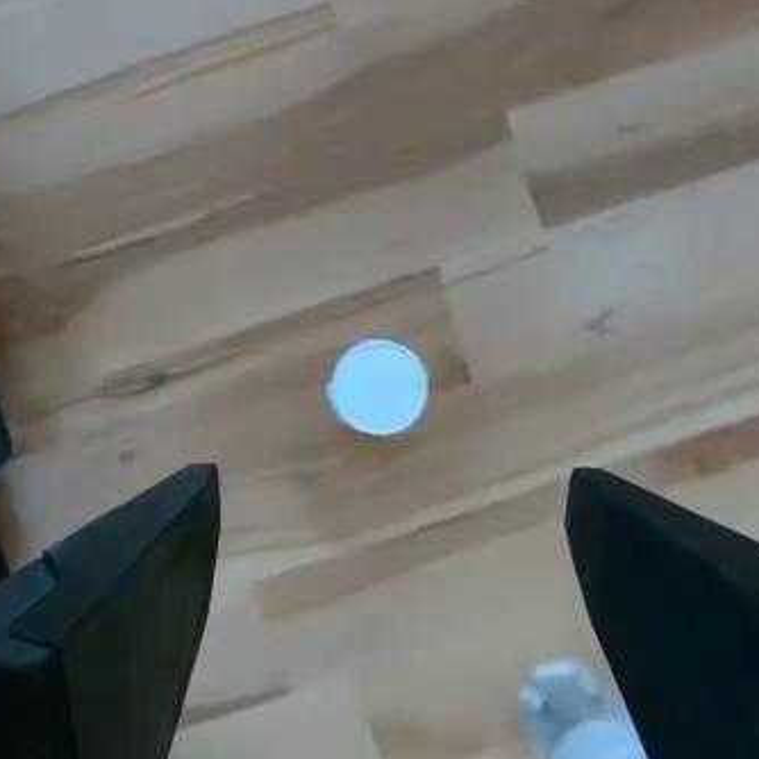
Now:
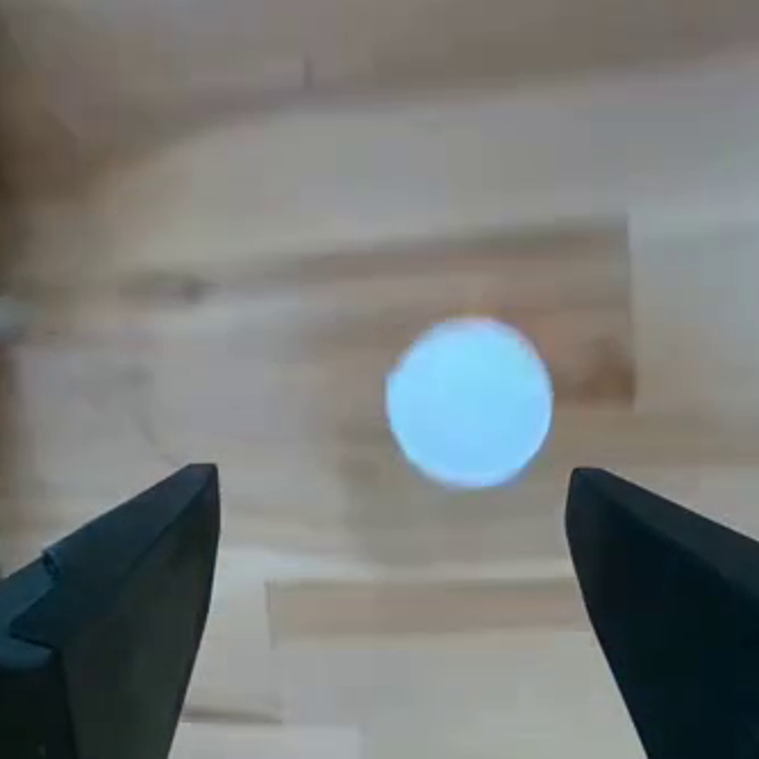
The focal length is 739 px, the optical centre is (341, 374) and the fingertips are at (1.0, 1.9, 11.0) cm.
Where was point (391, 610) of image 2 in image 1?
[356, 574]
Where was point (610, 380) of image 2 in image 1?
[454, 372]
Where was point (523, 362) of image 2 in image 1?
[407, 353]
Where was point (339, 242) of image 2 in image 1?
[254, 322]
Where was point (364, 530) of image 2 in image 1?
[321, 520]
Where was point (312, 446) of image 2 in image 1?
[268, 470]
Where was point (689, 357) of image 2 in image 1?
[497, 345]
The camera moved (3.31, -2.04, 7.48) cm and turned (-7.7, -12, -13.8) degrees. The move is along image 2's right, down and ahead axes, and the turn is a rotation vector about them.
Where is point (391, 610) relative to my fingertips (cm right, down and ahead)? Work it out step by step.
Same point in image 1: (356, 574)
Lens distortion: small
Corrected for the turn = (356, 574) rotated by (7.7, 12, 13.8) degrees = (473, 490)
Shift in y = 490 - 610 = -120 px
Pixels from centre = 490 - 374 = 116 px
Depth = (focal length * move down - pixels from centre * move ahead) / shift = (739 * (-2.04) - 116 * 7.48) / (-120) = (-1507.56 - 867.68) / (-120) = -2375.24 / (-120) = 19.8 cm
Right of the camera = (x - centre x) * depth / focal length = (391 - 341) * 19.8 / 739 = 1.3 cm
Down from the camera = (y - centre y) * depth / focal length = (610 - 374) * 19.8 / 739 = 6.3 cm
Offset = (right, down, depth) - fingertips = (1.3, 6.3, 19.8) - (1.0, 1.9, 11.0) = (0.3, 4.4, 8.8) cm
If I closed now, would that point be between the fingertips? no
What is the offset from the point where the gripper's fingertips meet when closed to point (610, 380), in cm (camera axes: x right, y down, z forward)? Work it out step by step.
Same point in image 1: (454, 372)
Lens distortion: small
Corrected for the turn = (454, 372) rotated by (7.7, 12, 13.8) degrees = (630, 318)
Shift in y = 318 - 380 = -62 px
Pixels from centre = 318 - 374 = -56 px
Depth = (focal length * move down - pixels from centre * move ahead) / shift = (739 * (-2.04) - (-56) * 7.48) / (-62) = (-1507.56 - (-418.88)) / (-62) = -1088.68 / (-62) = 17.6 cm
Right of the camera = (x - centre x) * depth / focal length = (610 - 341) * 17.6 / 739 = 6.4 cm
Down from the camera = (y - centre y) * depth / focal length = (380 - 374) * 17.6 / 739 = 0.1 cm
Offset = (right, down, depth) - fingertips = (6.4, 0.1, 17.6) - (1.0, 1.9, 11.0) = (5.4, -1.8, 6.6) cm
If I closed now, would that point be between the fingertips? no
